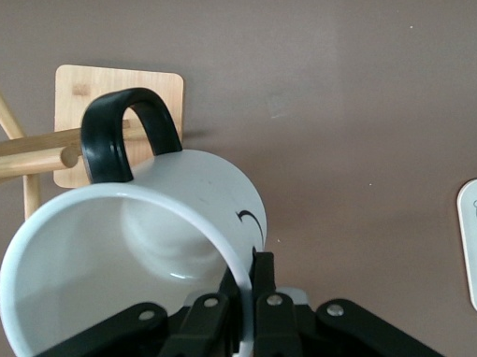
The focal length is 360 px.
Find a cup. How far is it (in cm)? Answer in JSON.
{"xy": [154, 233], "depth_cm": 19.7}
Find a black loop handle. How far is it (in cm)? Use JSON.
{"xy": [102, 142], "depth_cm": 12.9}
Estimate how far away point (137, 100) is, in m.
0.157
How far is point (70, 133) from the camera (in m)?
0.211
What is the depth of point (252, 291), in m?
0.129
